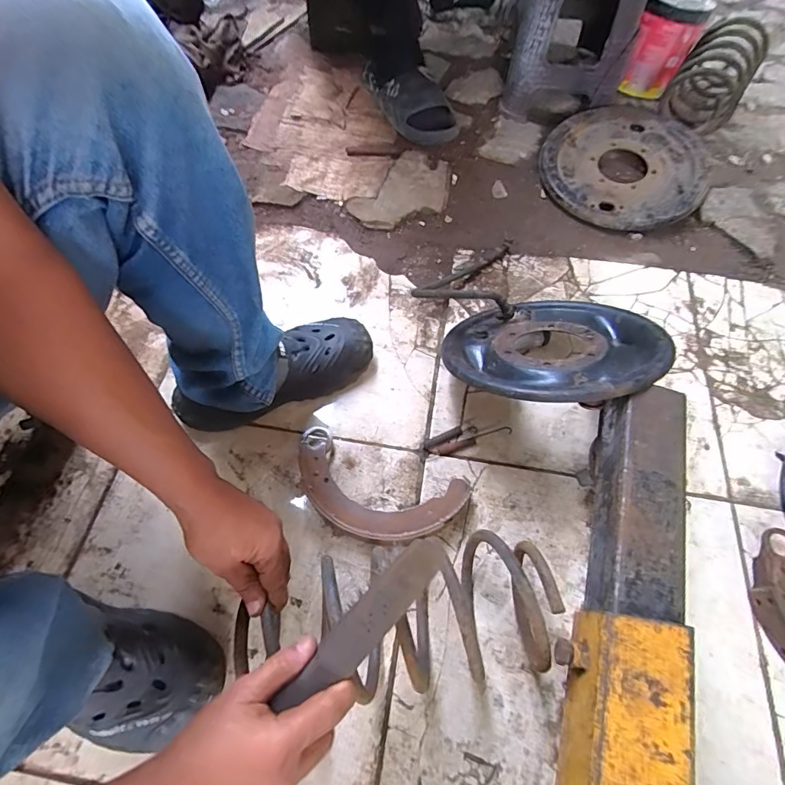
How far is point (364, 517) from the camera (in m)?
0.537
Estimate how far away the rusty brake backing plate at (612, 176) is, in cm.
83.1
